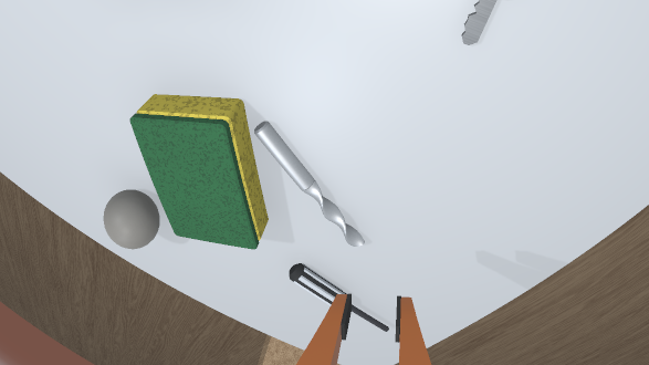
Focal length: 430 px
Input: what sideways move puts the gripper in line with the ball @ (132, 219)? Use m.
Output: Looks like 0.168 meters left.
Input: For alignment with the drill bit @ (304, 179), what lateral step should the arm take? Use m.
Output: My estimate is 0.045 meters left.
Input: Estimate the left/right move needed to align the gripper with the screwdriver @ (324, 290). Use m.
Output: Maybe 0.045 meters left.
Input: Would a 0.2 meters advance of the TCP along its approach vector fall short of the drill bit @ (304, 179)? Reply YES or NO.
Output: NO.
Input: Measure how far the sponge @ (202, 167) is from the gripper's fingertips. Use m.
Output: About 0.118 meters from the sponge @ (202, 167).
